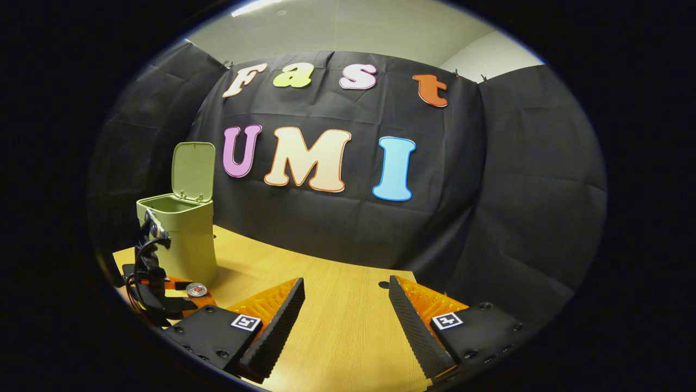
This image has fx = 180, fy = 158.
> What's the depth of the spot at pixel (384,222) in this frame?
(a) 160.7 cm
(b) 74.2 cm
(b)
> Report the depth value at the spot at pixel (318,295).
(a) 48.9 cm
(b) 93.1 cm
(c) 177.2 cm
(a)
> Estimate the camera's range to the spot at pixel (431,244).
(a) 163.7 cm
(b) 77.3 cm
(b)
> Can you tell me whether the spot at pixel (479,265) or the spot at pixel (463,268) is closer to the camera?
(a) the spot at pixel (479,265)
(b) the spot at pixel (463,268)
(a)
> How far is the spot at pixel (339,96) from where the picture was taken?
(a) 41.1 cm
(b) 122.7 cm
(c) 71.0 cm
(c)
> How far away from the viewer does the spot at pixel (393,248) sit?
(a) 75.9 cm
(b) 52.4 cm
(a)
